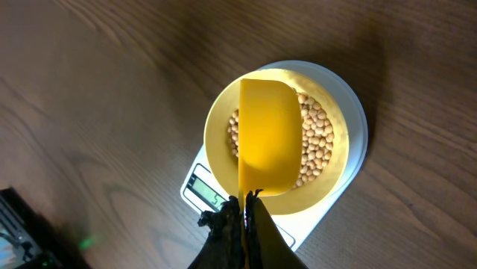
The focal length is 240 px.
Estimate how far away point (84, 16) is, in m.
0.381
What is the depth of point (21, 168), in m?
0.479
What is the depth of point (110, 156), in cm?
38.1
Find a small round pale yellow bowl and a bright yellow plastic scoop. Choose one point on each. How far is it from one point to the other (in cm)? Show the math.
Small round pale yellow bowl: at (291, 202), depth ≈ 20.6 cm
Bright yellow plastic scoop: at (270, 138), depth ≈ 11.3 cm
Gap across the image ≈ 6.5 cm
Depth gap = 20.6 − 11.3 = 9.3 cm
Distance = √(gap across the image² + depth gap²) = √(6.5² + 9.3²) = 11.3 cm
